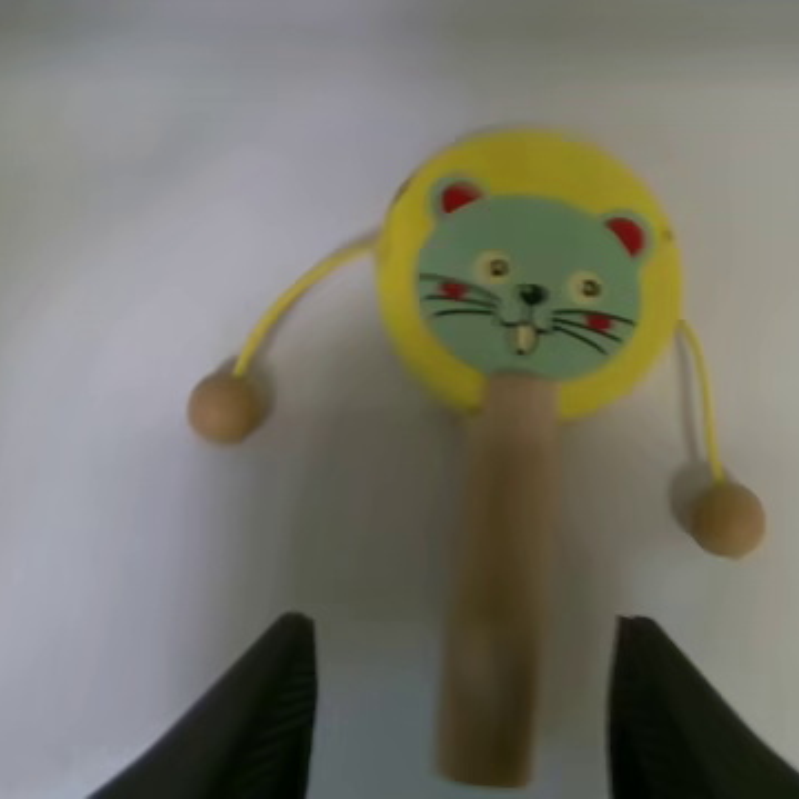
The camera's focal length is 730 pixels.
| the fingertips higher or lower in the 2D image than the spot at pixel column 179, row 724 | Higher |
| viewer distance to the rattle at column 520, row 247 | 12.4 cm |
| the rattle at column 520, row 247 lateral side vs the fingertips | Right |
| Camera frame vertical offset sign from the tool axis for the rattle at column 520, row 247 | Up |
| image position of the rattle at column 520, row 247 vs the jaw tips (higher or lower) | Higher |
